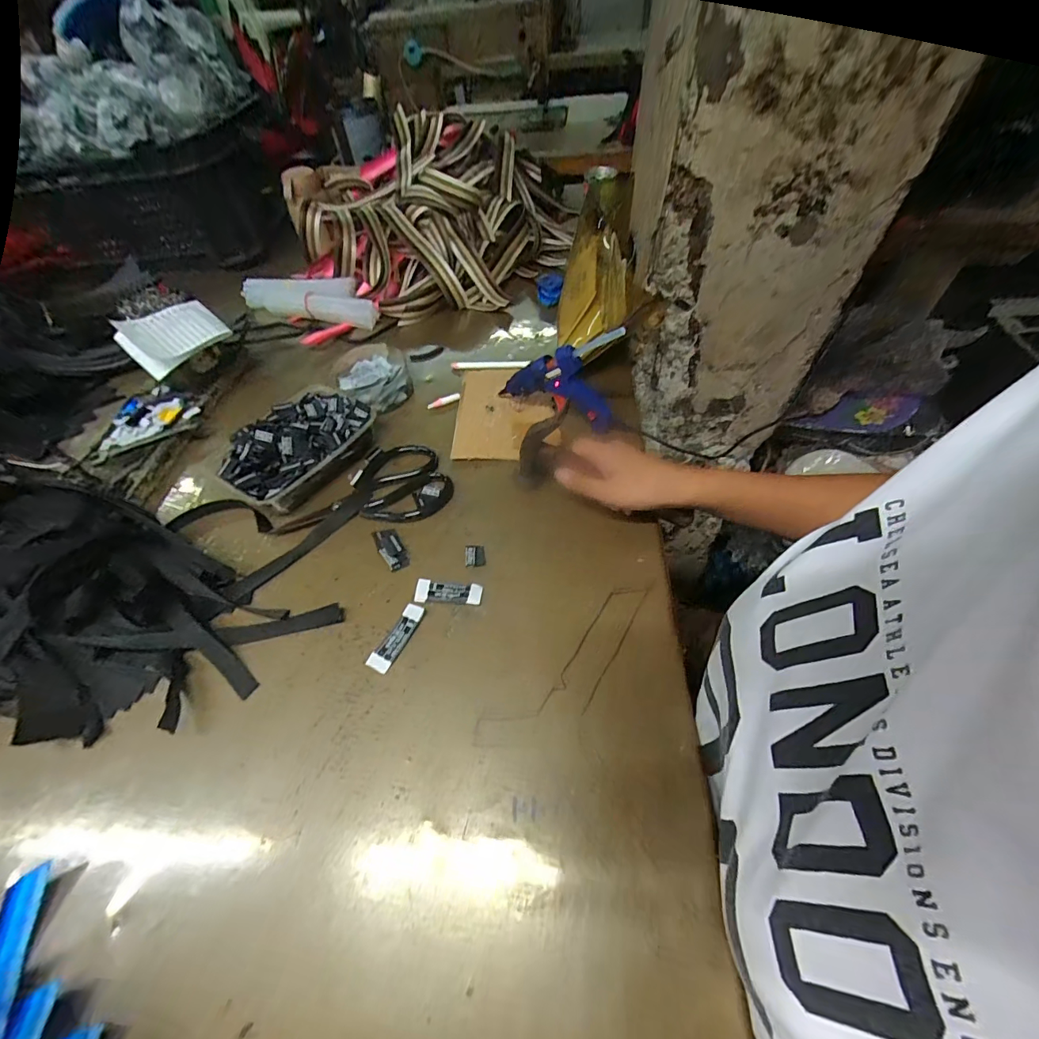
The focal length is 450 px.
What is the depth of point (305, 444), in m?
0.487
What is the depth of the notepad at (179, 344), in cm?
54.6
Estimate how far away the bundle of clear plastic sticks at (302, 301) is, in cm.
71.1
